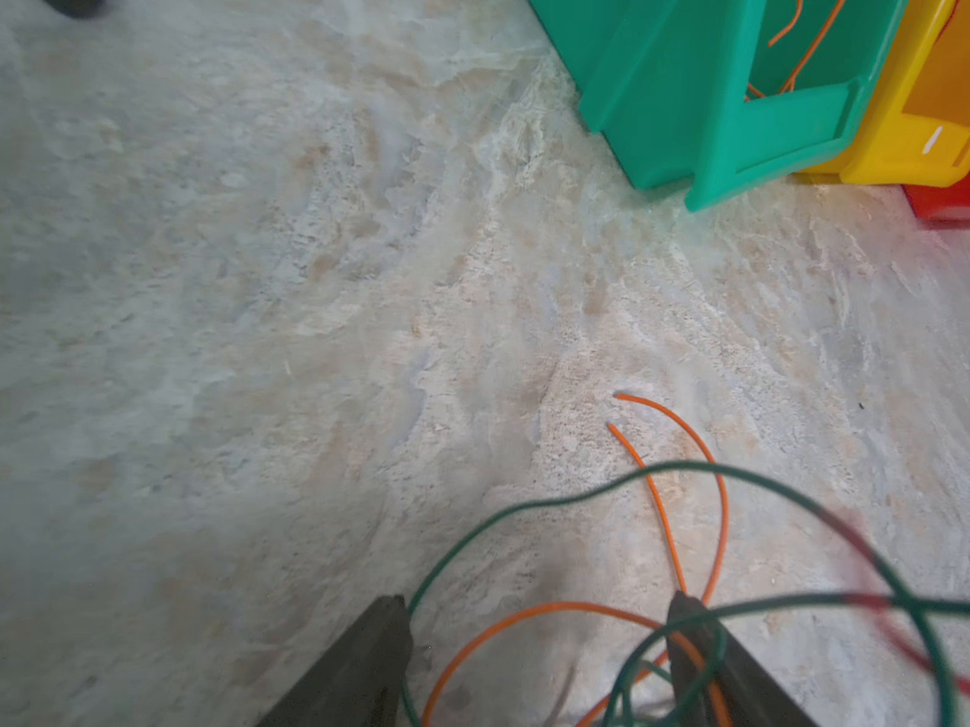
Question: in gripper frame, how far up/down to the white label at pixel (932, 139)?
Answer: 9.8 centimetres up.

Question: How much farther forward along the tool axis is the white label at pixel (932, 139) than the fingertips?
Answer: 17.4 centimetres.

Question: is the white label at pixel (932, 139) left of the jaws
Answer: Nope.

